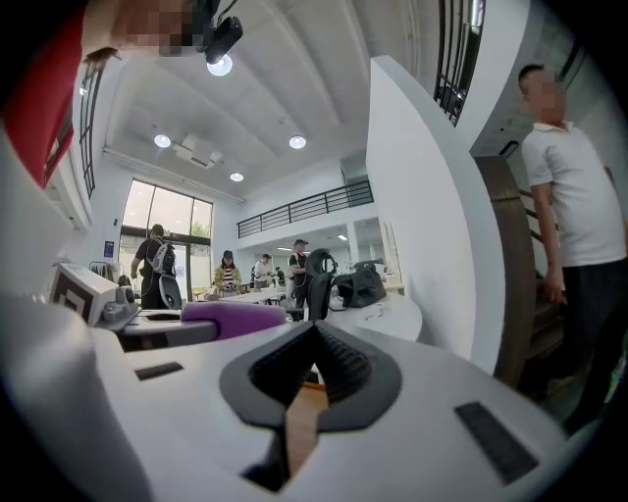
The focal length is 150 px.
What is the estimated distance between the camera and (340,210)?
411.0 centimetres

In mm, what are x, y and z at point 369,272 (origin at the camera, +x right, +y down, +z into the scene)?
(381, 159, 1034)

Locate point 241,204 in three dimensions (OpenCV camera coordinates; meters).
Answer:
(-3.152, -1.932, 5.732)

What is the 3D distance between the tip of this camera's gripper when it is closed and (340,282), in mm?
812

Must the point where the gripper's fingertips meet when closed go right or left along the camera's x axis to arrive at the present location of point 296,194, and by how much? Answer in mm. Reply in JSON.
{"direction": "left", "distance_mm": 658}

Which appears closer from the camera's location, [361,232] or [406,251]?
[406,251]

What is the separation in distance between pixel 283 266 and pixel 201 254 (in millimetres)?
3096

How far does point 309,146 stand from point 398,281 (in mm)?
4756

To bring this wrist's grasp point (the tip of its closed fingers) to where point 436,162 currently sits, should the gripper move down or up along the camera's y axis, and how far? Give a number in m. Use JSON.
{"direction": "up", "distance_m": 0.314}

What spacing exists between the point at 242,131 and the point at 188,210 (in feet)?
10.230

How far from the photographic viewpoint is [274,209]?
4.986 m

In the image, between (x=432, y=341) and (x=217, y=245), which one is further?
(x=217, y=245)

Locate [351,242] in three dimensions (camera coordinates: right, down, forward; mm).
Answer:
(945, -203, 3933)

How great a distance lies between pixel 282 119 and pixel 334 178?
7.612 feet

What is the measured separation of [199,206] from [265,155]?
116.78 inches

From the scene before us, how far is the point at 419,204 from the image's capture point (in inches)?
23.17

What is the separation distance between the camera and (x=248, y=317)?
0.149m

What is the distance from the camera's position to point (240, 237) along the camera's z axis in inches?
217.86

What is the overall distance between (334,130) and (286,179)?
2.310 m

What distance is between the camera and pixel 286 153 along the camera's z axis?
14.347 feet

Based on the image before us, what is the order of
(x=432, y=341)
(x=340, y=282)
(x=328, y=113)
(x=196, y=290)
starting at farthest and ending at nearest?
(x=196, y=290) > (x=328, y=113) > (x=340, y=282) > (x=432, y=341)

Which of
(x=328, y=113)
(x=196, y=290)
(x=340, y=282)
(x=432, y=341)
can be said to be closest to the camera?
(x=432, y=341)

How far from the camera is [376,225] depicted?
4.122 metres

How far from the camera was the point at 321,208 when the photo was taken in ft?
14.440

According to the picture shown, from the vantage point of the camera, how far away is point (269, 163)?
4.623 meters

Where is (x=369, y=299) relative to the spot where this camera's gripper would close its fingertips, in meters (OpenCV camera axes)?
(0.340, 0.260, 0.778)

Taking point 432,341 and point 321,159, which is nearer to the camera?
point 432,341
